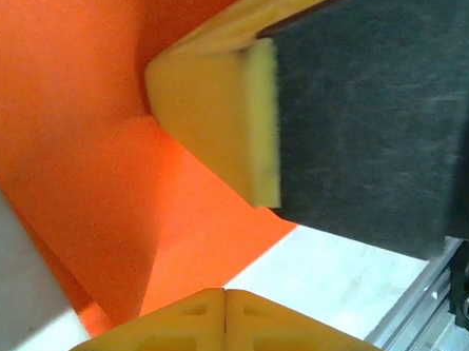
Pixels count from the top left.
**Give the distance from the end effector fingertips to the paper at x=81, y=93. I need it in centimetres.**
5.8 centimetres

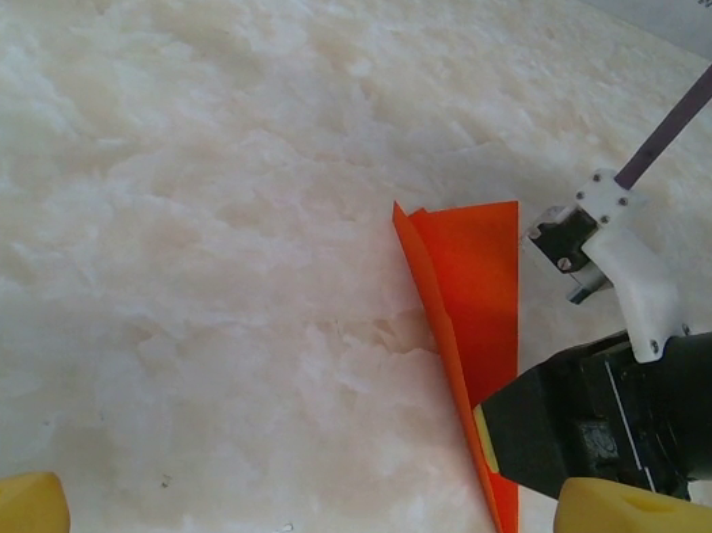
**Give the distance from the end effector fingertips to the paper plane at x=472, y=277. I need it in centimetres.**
24.2 centimetres

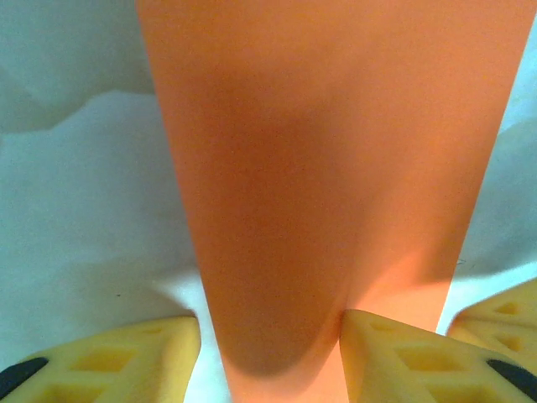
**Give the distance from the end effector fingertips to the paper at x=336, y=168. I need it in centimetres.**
4.8 centimetres

